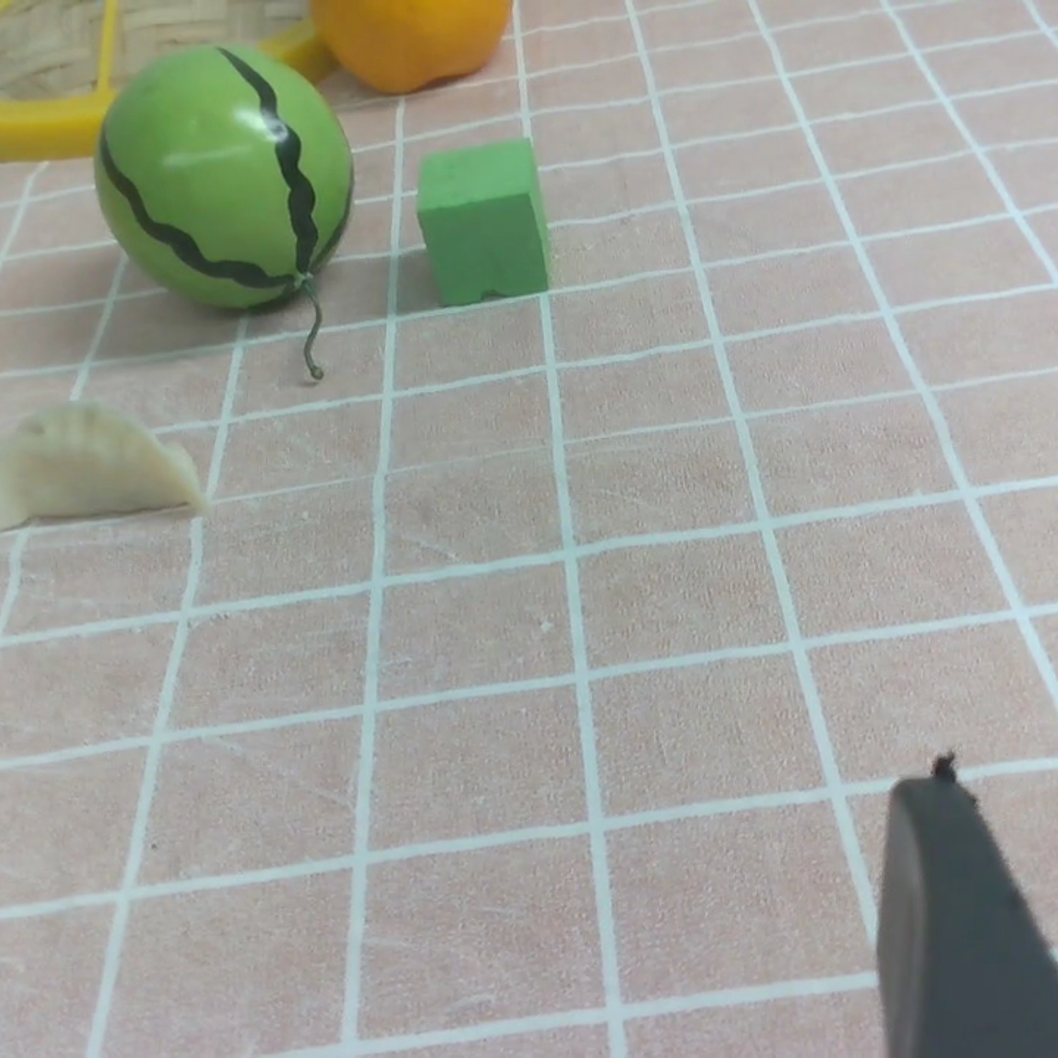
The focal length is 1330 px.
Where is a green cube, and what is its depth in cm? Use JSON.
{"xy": [478, 181], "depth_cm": 40.6}
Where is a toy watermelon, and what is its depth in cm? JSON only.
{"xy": [224, 152], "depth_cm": 38.6}
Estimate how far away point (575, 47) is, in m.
0.544
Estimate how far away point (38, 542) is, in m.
0.365
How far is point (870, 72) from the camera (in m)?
0.487
